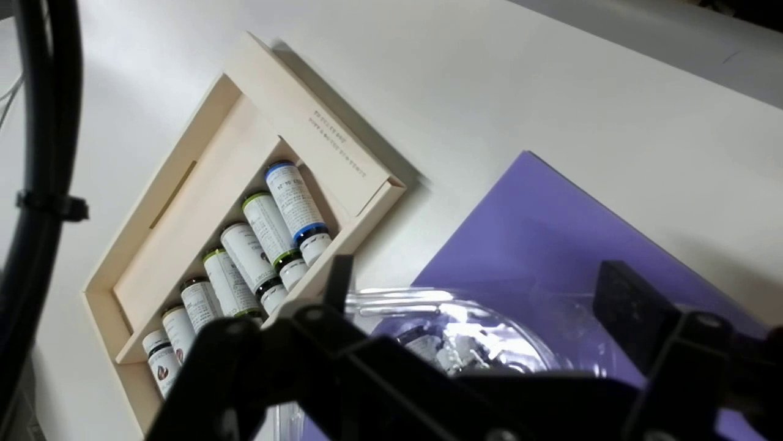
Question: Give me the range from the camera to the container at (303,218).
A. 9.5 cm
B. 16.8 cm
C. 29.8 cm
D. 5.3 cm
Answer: C.

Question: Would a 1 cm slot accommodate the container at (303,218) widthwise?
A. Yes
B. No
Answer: B.

